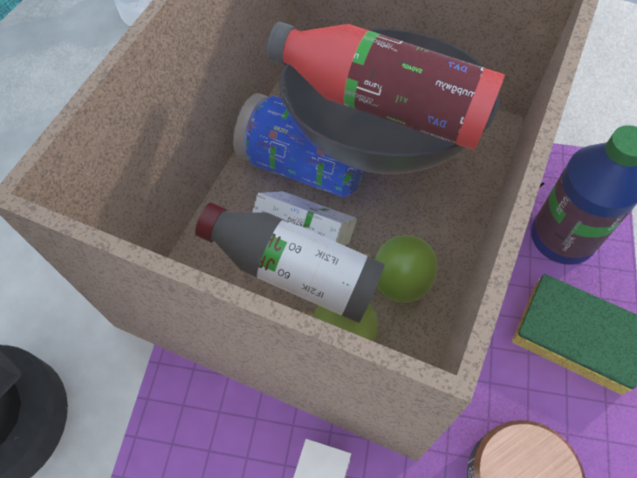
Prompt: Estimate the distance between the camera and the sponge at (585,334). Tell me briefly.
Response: 491 millimetres.

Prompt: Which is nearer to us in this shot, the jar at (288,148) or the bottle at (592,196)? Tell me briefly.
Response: The bottle is closer to the camera.

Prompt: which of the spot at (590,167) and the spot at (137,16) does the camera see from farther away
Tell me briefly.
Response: The spot at (137,16) is deeper.

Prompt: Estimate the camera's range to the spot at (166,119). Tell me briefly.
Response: I'd estimate 478 millimetres.

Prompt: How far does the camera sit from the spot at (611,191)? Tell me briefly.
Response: The spot at (611,191) sits about 454 millimetres away.

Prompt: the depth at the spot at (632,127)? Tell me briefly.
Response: The depth is 441 millimetres.

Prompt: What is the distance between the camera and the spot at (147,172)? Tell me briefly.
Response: Its depth is about 479 millimetres.

